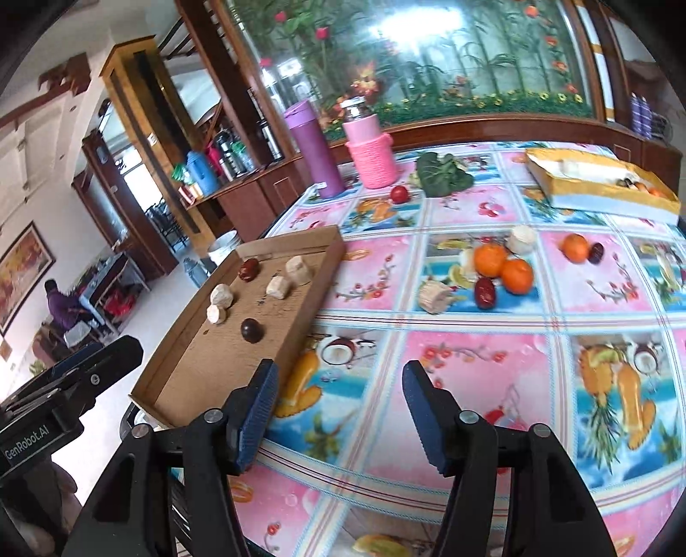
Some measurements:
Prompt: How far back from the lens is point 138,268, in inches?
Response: That's 119.2 inches.

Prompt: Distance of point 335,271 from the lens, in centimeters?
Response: Roughly 33.1 centimeters from the viewpoint.

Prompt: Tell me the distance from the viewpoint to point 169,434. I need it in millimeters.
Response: Estimated at 66 millimeters.

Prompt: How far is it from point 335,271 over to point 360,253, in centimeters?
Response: Looks like 4.2 centimeters.

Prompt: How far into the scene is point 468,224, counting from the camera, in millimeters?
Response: 304 millimeters.

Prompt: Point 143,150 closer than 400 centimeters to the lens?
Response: Yes.

